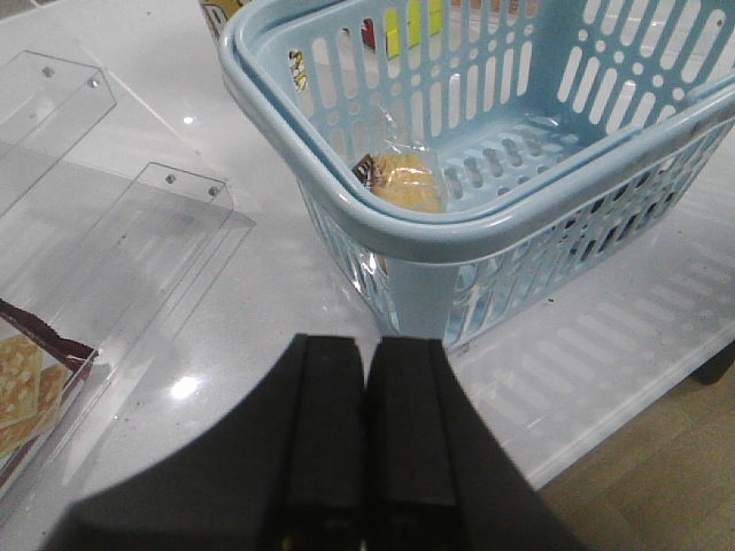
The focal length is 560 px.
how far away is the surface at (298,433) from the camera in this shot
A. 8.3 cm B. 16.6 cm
A.
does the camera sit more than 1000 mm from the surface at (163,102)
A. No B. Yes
A.
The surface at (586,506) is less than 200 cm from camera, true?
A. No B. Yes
B.
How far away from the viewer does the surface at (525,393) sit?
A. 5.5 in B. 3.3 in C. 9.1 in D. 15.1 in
D.
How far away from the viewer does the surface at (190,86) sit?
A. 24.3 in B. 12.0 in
A.
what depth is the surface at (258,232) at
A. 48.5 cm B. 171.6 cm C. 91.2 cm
A.
